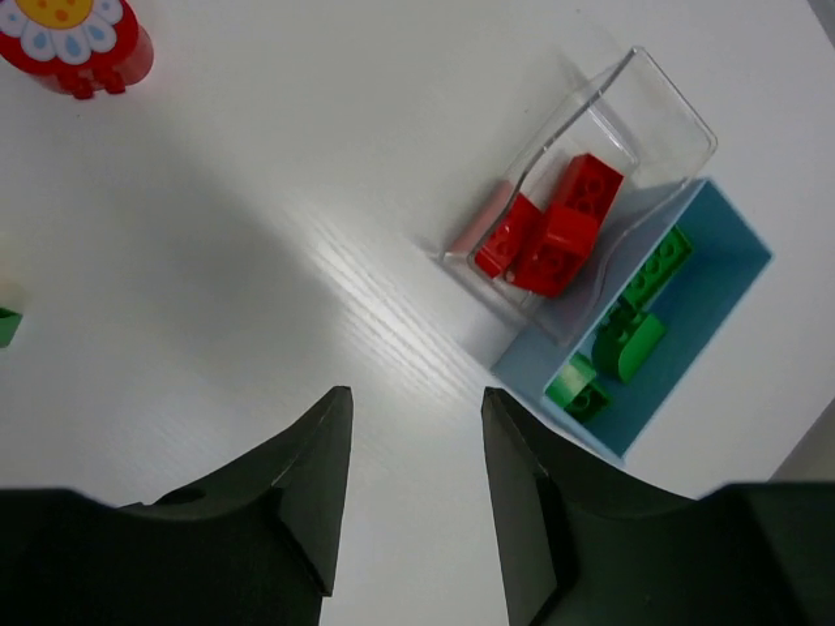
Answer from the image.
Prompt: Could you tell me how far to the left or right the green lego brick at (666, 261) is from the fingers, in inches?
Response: 7.0 inches right

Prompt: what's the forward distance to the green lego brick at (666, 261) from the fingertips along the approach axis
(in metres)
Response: Approximately 0.191 metres

